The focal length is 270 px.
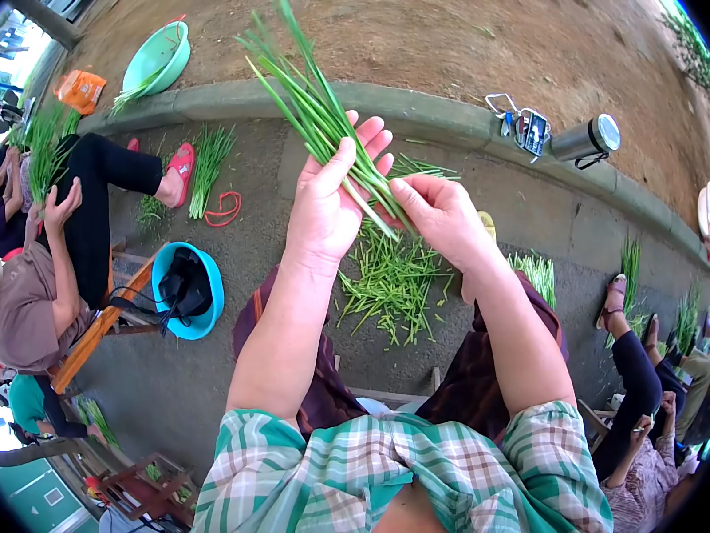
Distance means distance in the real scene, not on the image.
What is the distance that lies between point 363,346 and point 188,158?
2.947 ft

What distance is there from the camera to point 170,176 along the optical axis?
74.3cm

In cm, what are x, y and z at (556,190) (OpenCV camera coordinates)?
(69.0, -24.8, 71.5)

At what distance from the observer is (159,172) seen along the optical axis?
2.162ft

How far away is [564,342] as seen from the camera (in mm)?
289

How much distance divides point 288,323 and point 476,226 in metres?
0.211

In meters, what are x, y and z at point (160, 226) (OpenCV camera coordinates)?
(-0.764, -0.151, 0.870)

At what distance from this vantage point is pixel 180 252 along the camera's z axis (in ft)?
2.497

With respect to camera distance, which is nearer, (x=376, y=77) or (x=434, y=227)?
(x=434, y=227)

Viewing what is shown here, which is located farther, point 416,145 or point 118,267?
point 118,267

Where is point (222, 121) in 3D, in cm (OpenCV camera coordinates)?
(-46.7, -51.1, 78.4)

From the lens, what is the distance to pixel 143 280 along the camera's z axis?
0.735 meters

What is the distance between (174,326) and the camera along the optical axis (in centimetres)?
80.5

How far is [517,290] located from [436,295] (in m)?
0.546

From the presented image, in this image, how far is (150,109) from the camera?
0.678 m

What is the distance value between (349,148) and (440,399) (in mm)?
416

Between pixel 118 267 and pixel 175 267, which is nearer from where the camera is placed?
pixel 175 267

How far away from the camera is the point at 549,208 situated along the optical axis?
0.718 metres

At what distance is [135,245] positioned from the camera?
906 millimetres

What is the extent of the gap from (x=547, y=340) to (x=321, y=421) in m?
0.334

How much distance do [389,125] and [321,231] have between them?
55.7 centimetres

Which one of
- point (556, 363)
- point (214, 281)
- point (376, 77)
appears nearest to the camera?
point (556, 363)

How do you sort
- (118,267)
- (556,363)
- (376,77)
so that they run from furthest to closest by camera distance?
(118,267), (376,77), (556,363)
